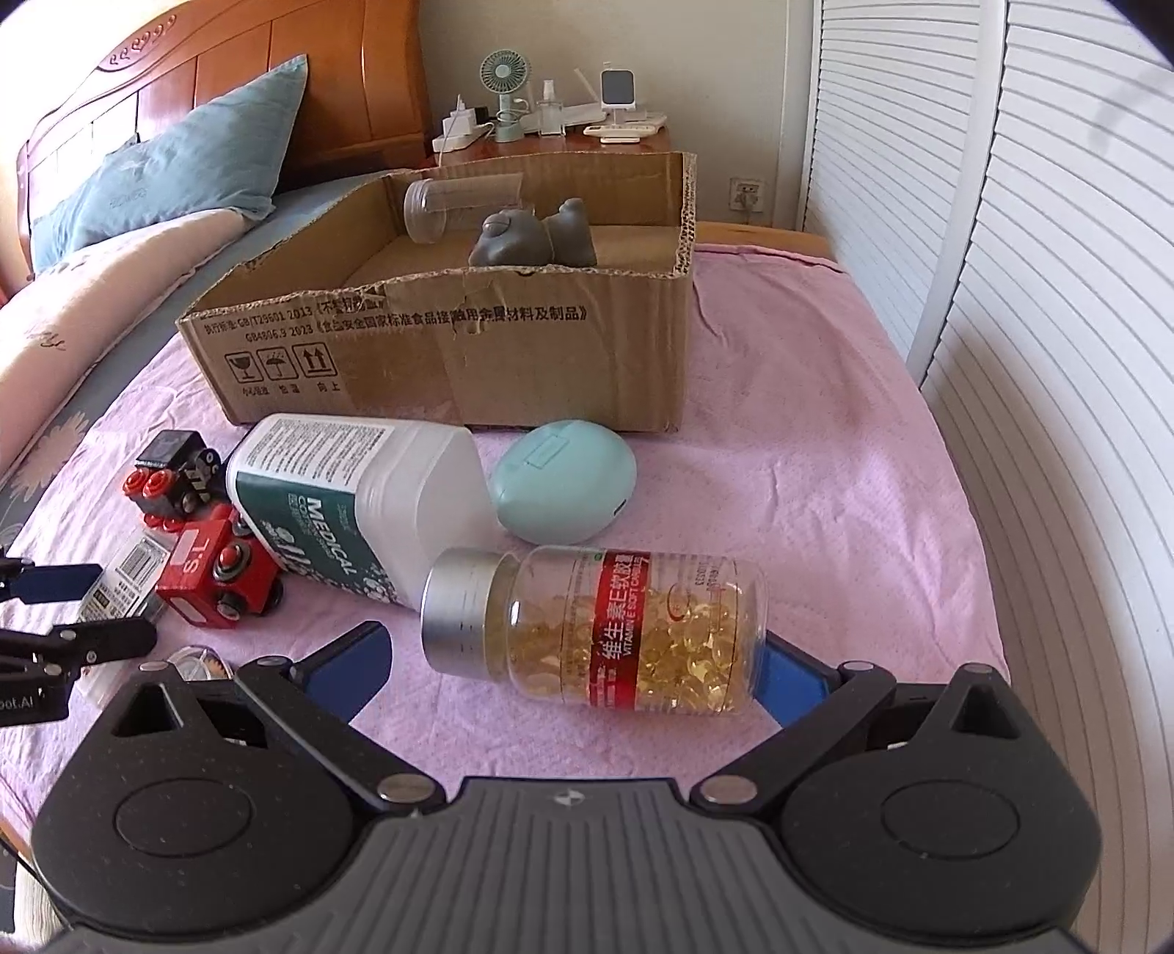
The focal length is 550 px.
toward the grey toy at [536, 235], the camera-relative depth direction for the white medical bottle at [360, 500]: farther
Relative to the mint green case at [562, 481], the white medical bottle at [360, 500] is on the left in the image.
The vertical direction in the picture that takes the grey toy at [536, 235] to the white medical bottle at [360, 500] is down.
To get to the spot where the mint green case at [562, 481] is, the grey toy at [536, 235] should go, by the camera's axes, 0.016 m to the right, 0.143 m down and 0.083 m back.
